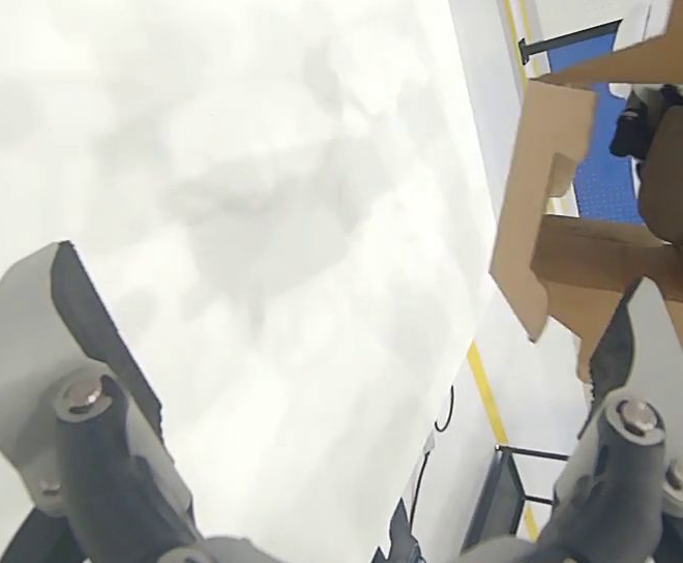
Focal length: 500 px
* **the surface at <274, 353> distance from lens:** 13.9 inches
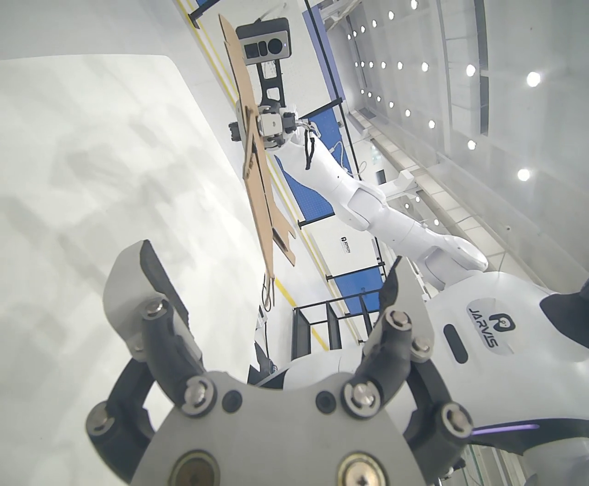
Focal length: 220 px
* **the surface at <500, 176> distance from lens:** 146.9 inches
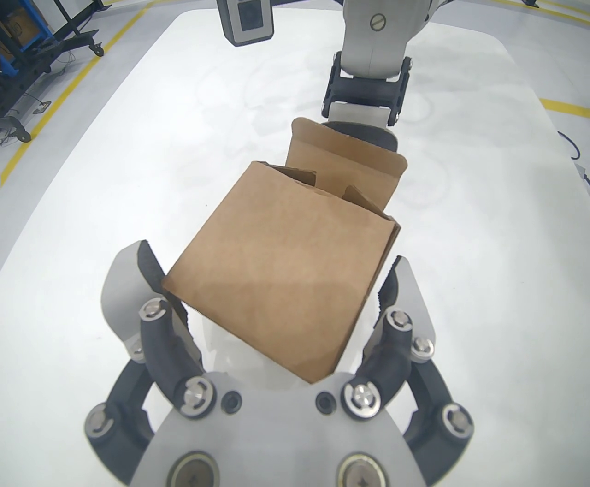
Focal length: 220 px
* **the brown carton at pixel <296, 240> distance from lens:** 4.0 inches
